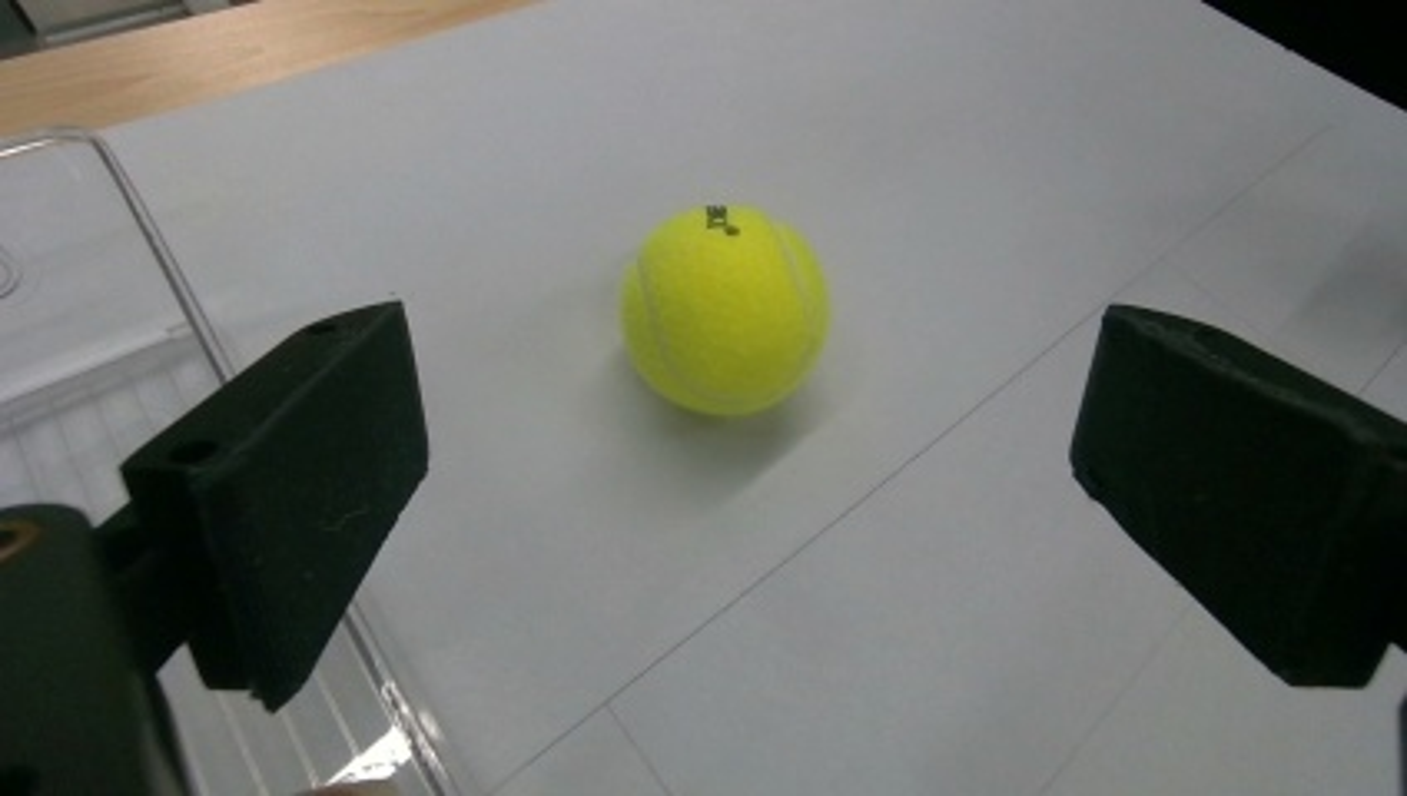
check: width of the tennis ball @ (725, 310) < 5 cm?
A. No
B. Yes
Answer:
A.
Which of the white table @ (1027, 184) and the tennis ball @ (725, 310) is at the front, depth-wise?
A. the tennis ball
B. the white table
Answer:
A.
